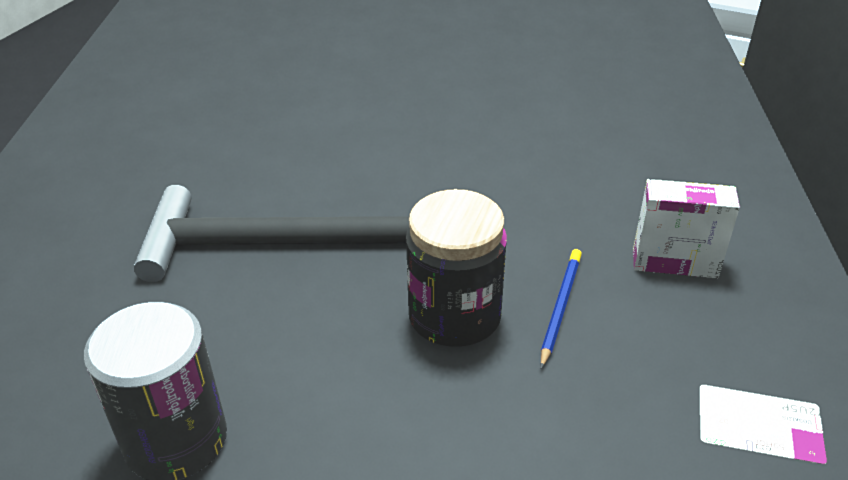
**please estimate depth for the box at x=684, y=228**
0.70 m

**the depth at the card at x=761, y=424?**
0.61 m

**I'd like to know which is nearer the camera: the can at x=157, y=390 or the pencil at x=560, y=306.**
the can

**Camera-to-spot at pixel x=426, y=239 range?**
0.61 m

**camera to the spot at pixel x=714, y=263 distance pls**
0.72 m

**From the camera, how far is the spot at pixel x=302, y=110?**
0.96 m

